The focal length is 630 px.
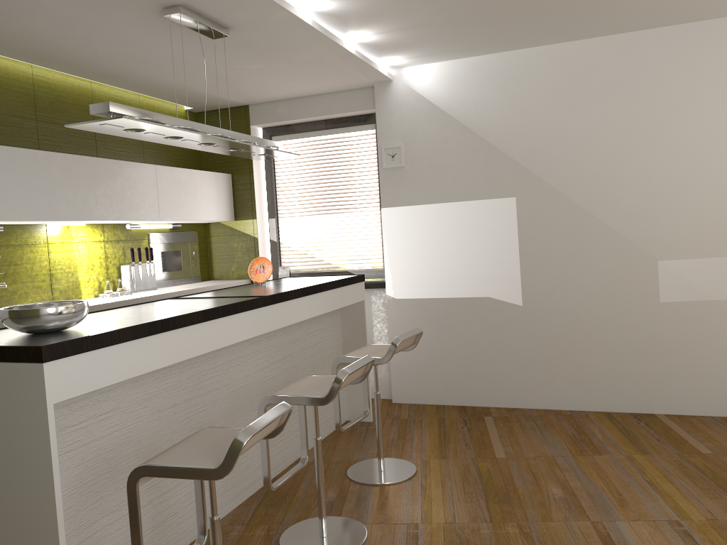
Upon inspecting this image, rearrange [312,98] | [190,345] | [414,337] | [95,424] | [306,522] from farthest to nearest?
1. [312,98]
2. [414,337]
3. [306,522]
4. [190,345]
5. [95,424]

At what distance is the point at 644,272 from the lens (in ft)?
14.9

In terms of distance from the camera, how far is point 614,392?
4688 mm

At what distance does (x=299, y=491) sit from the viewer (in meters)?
3.58

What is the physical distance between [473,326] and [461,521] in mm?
2133

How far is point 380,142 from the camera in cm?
518

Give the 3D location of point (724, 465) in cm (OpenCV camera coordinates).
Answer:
(205, 110, 358)

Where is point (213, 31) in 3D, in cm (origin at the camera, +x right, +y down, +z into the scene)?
(-85, -136, 356)

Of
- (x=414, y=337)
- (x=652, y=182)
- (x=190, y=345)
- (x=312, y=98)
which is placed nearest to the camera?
(x=190, y=345)

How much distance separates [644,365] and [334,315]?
7.56ft

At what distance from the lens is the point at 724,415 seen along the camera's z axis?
444cm

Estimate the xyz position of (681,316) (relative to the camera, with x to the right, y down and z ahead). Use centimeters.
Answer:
(227, 31, 449)

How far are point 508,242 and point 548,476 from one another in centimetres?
191

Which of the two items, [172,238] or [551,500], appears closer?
[551,500]

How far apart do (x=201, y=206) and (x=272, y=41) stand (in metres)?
1.87

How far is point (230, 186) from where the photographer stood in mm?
5789

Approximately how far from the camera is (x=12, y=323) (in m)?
2.31

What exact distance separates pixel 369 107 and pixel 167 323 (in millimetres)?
3257

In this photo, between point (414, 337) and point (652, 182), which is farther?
point (652, 182)

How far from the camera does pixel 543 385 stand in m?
4.87

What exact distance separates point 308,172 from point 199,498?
381cm

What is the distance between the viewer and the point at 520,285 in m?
4.87

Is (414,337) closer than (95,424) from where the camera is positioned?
No
